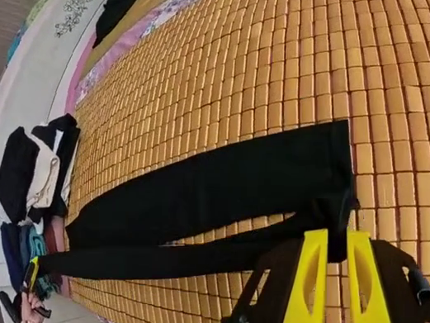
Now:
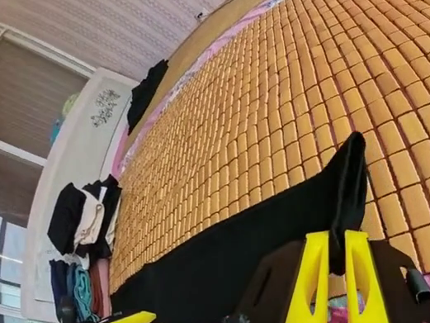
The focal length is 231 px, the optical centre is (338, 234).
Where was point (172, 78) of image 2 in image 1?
out of view
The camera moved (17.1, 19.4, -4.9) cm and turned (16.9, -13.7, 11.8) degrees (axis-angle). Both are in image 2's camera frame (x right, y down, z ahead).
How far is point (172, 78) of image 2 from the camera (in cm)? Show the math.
Match in image 1: out of view, so can't triangulate
Depth by eye ≈ 87.3 cm
